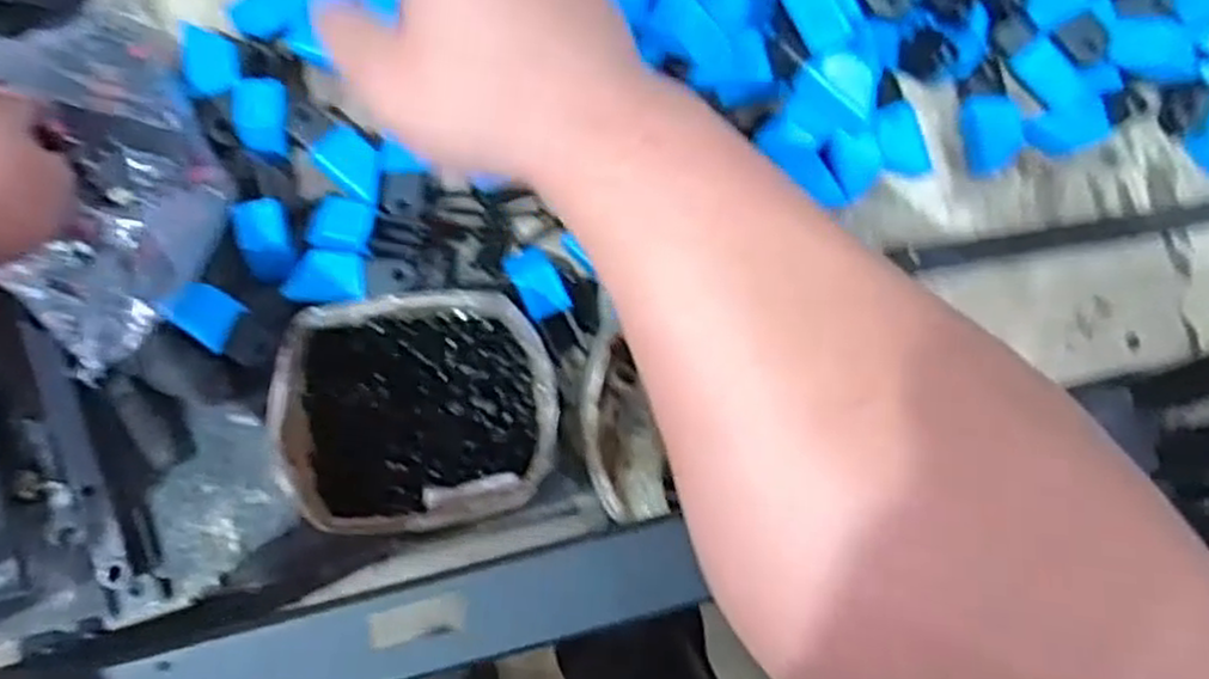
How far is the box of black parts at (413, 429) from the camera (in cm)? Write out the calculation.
Edges: (266, 414), (561, 414)
Real span ~ 18.7 cm
Apparent span = 561 - 266 = 295 px
Focal length ~ 890 px
Distance from the camera = focal length * real span / apparent span = 890 * 18.7 / 295 = 56.4 cm
